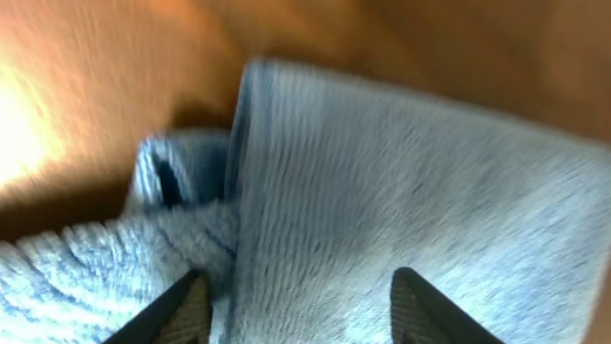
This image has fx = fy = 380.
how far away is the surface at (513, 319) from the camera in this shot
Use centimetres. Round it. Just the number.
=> 15
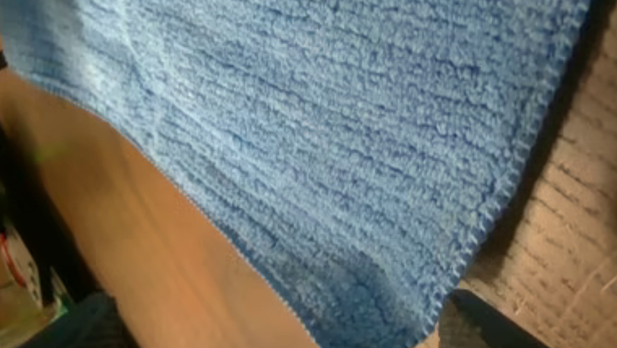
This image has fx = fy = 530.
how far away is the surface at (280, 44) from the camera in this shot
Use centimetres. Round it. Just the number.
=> 15
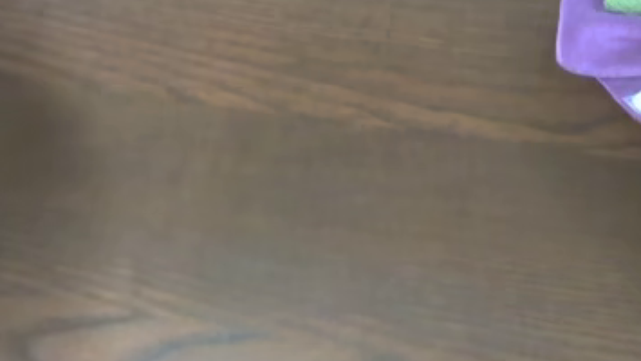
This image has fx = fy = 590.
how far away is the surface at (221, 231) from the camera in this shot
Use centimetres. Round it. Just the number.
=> 47
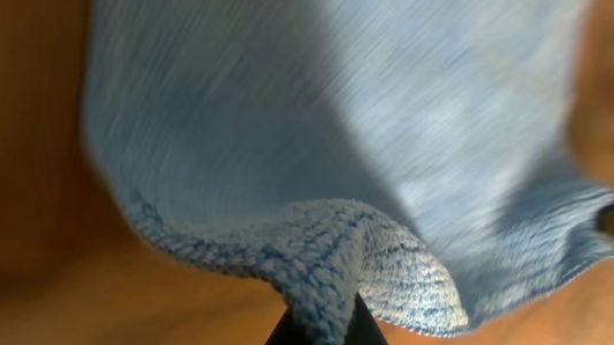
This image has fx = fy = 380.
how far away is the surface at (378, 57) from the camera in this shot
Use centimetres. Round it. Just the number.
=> 15
